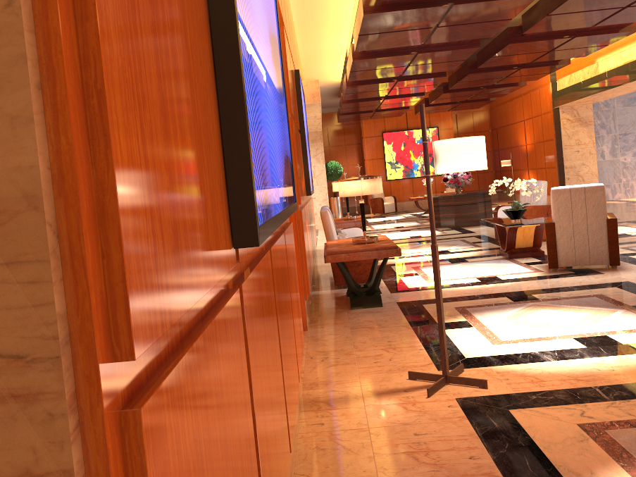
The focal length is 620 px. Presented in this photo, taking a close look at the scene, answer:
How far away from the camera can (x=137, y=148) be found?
711mm

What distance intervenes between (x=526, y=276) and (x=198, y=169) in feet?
21.4

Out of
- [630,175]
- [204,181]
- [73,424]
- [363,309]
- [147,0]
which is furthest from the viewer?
[630,175]

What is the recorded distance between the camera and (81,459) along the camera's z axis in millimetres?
604

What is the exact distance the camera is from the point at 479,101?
19.1 meters

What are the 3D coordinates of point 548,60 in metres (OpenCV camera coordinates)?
(4.63, -3.58, 12.51)

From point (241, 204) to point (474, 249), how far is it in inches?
348

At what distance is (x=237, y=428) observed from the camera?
121 centimetres

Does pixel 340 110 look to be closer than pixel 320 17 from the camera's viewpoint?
No

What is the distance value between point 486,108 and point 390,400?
22340 mm

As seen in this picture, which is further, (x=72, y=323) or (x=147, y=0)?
(x=147, y=0)

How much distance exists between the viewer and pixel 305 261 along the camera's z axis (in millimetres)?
5468

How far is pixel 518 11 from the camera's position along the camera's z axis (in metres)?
8.26

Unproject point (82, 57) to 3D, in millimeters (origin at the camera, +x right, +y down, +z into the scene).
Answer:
(-237, -182, 616)

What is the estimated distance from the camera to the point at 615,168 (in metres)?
17.6

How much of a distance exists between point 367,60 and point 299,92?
391 cm

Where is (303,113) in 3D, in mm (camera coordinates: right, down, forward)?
(-170, -1438, 7100)

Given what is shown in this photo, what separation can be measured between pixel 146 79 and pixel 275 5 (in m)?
2.54

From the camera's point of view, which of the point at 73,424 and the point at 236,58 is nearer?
the point at 73,424

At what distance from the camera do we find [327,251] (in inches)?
236

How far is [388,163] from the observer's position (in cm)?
2215

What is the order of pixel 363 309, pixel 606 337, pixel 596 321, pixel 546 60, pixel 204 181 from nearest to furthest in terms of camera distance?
pixel 204 181, pixel 606 337, pixel 596 321, pixel 363 309, pixel 546 60

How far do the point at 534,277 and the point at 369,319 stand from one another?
231cm
